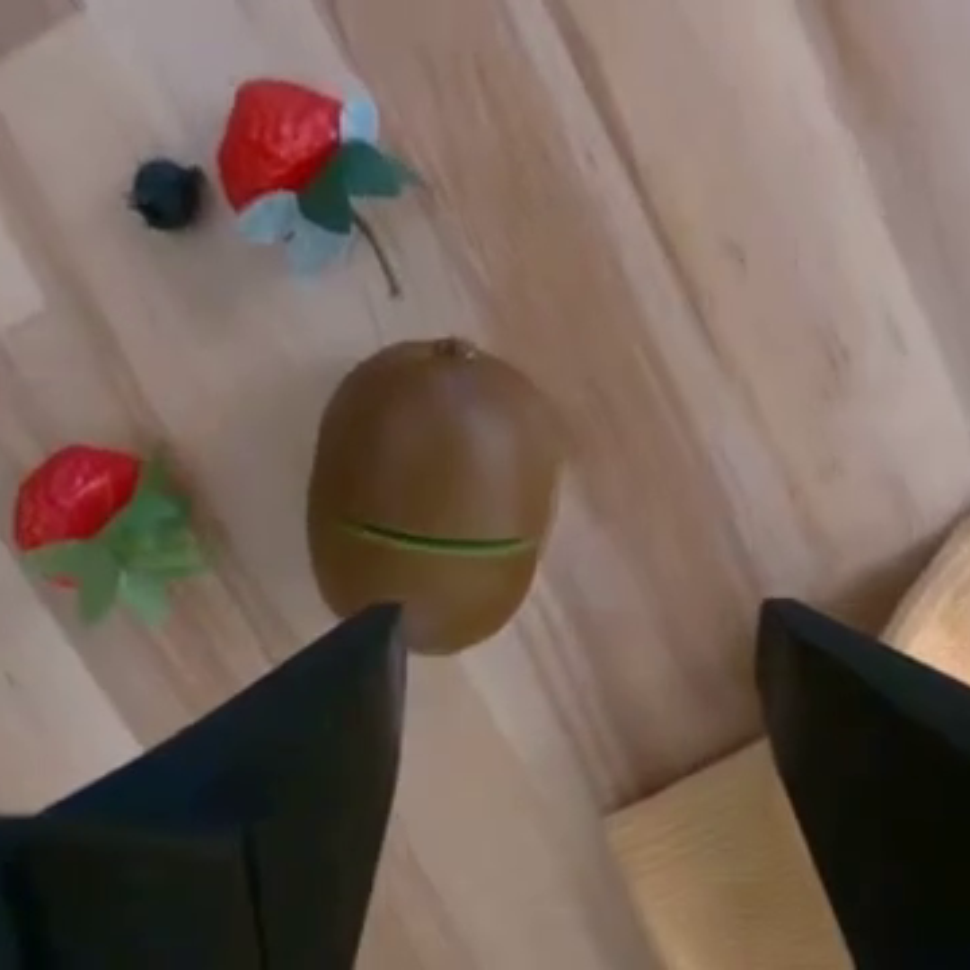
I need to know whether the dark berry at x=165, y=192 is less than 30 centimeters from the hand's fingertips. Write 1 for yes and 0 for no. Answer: 1
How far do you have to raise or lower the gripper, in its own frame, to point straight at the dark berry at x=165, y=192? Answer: up: 5.0 centimeters
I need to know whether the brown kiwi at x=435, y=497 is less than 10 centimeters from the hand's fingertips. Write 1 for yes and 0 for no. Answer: 1
